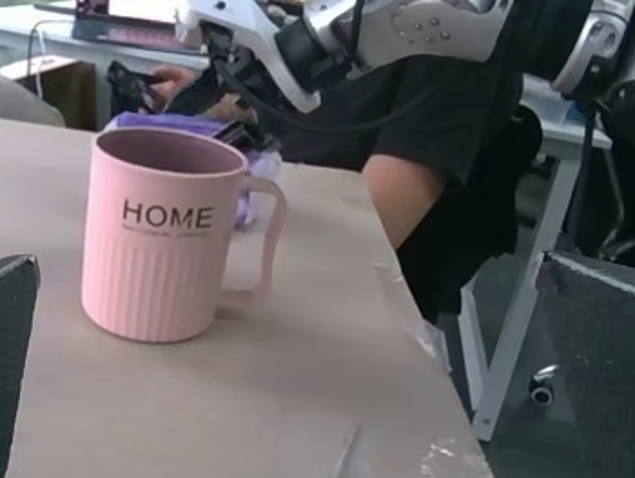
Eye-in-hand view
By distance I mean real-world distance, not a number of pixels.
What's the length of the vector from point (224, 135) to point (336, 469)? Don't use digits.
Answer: Two hundred seventy-four millimetres.
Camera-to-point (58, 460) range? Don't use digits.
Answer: Two hundred seventy-three millimetres.
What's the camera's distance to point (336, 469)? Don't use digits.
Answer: Three hundred seven millimetres.
